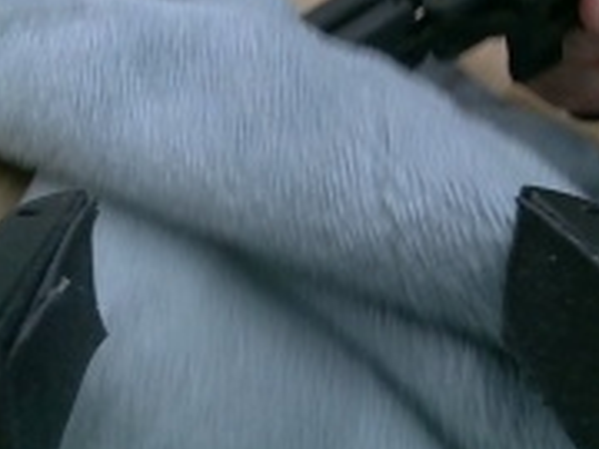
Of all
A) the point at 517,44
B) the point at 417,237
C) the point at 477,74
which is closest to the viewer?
the point at 417,237

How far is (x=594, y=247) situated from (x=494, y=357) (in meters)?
0.059

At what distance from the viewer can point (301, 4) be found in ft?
1.025

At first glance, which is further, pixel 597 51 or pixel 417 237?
pixel 597 51

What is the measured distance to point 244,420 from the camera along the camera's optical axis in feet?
0.480

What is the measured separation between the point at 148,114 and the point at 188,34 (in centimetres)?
2.2

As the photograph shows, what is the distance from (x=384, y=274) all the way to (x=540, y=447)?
1.52 inches

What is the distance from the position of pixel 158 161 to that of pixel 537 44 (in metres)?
0.133

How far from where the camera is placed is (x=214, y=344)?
0.161 meters

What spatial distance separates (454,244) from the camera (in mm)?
121

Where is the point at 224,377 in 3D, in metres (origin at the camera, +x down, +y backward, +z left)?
(0.032, -0.154, 0.016)

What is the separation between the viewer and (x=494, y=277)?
0.119m

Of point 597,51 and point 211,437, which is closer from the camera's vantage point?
point 211,437

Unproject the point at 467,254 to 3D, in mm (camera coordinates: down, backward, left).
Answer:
(5, -120, -27)

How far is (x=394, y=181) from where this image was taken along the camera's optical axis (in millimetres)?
132

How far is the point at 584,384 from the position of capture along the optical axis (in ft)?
0.282

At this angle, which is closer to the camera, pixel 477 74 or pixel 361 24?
pixel 361 24

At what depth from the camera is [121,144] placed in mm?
164

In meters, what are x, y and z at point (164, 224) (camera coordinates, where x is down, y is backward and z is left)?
(0.000, -0.172, 0.033)

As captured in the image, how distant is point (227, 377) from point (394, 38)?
0.120m

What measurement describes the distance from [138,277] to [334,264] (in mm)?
51

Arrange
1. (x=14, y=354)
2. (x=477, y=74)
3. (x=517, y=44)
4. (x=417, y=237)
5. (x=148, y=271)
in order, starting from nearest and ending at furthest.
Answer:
1. (x=14, y=354)
2. (x=417, y=237)
3. (x=148, y=271)
4. (x=517, y=44)
5. (x=477, y=74)

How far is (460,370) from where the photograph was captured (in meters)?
0.141
